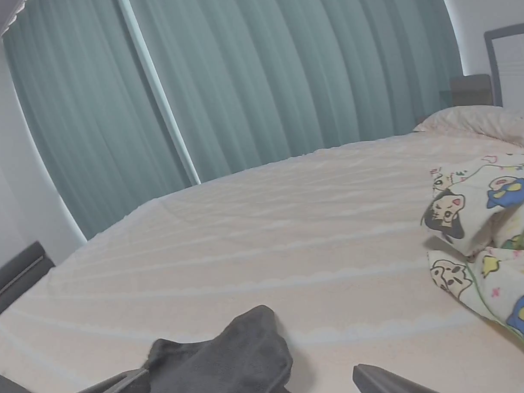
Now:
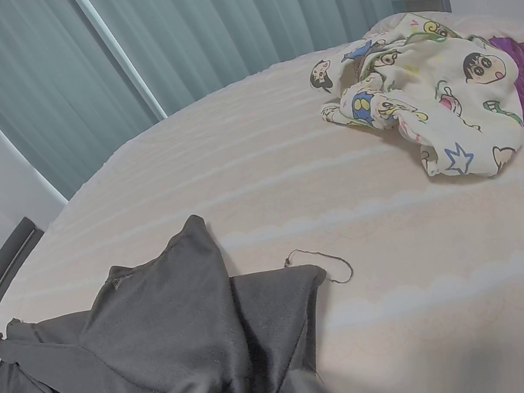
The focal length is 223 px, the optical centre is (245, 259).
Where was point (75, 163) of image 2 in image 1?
[100, 203]
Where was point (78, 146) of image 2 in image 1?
[106, 187]
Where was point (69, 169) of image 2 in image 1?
[94, 207]
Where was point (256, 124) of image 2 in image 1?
[322, 251]
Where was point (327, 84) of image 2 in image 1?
[454, 231]
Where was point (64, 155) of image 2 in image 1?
[91, 192]
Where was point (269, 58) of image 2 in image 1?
[312, 138]
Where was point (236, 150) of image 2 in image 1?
[297, 304]
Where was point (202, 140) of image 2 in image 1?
[240, 247]
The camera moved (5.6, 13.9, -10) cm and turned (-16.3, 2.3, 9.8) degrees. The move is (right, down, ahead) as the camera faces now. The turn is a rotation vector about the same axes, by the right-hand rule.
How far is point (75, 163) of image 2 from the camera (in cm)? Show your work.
Same point in image 1: (100, 203)
Lens distortion: too large to triangulate
Estimated depth ~ 172.4 cm
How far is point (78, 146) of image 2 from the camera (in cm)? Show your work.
Same point in image 1: (106, 187)
Lens distortion: too large to triangulate
Estimated depth ~ 157.6 cm
